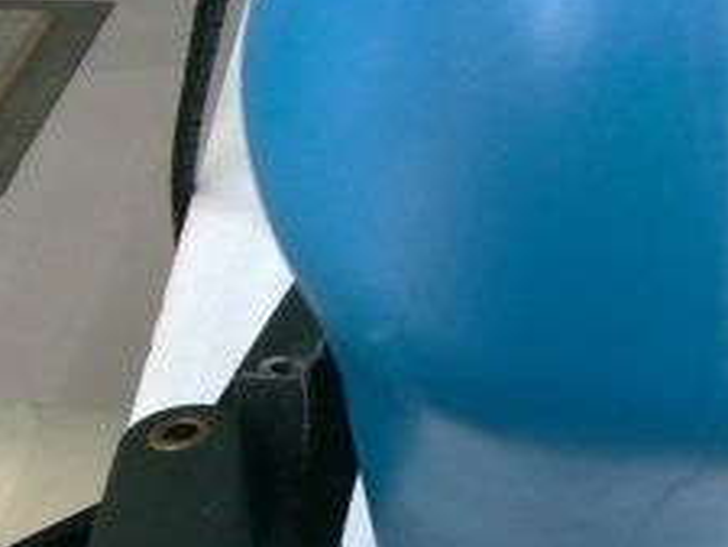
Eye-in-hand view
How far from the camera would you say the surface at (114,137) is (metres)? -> about 1.334 m
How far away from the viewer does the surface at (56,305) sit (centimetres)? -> about 111.5 cm
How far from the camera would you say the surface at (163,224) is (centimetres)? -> about 118.9 cm
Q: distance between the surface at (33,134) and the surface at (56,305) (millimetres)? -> about 408 mm
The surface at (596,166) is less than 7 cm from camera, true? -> yes
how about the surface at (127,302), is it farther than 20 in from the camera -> yes
